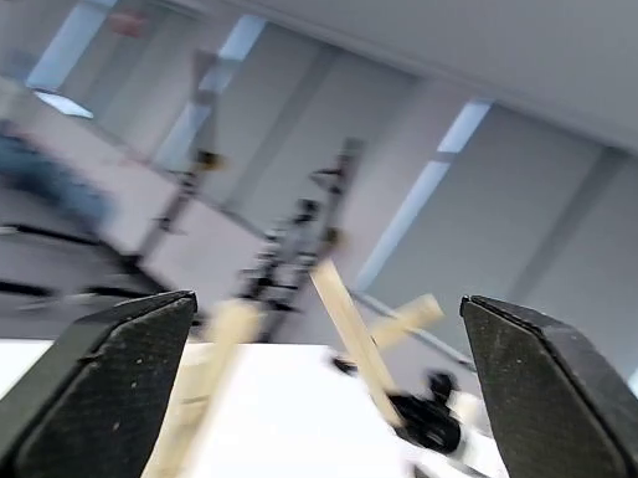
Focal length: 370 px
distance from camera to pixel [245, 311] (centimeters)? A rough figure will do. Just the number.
37

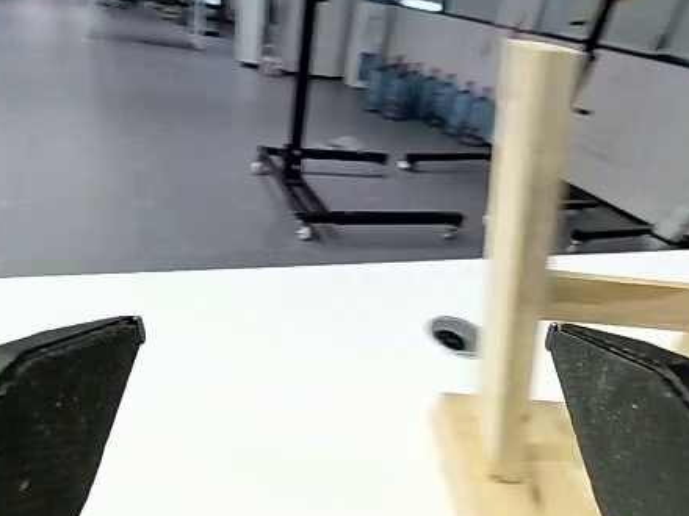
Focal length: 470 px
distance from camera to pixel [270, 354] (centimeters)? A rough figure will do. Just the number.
36

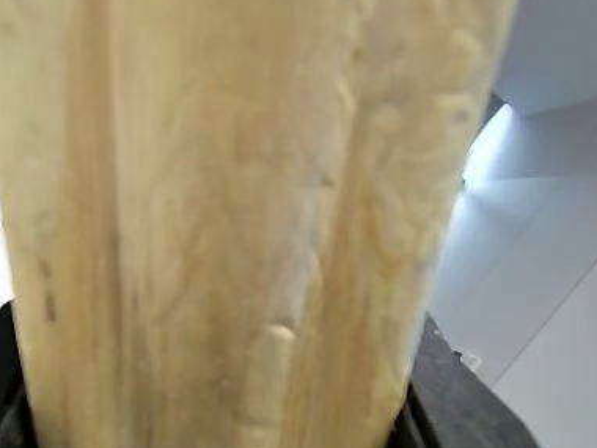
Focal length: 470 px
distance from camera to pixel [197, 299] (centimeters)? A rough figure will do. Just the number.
6

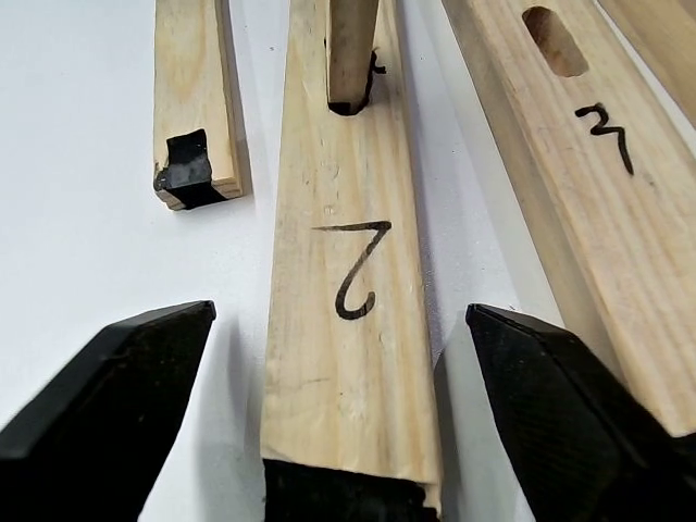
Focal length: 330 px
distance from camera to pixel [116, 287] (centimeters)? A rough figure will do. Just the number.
12

